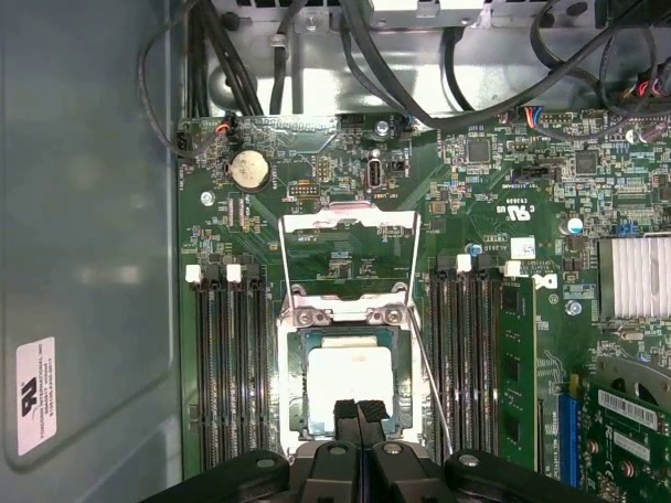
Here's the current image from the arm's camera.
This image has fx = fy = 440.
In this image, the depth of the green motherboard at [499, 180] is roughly 237 mm.
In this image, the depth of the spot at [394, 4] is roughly 155 mm.
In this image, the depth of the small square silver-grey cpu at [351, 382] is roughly 226 mm.
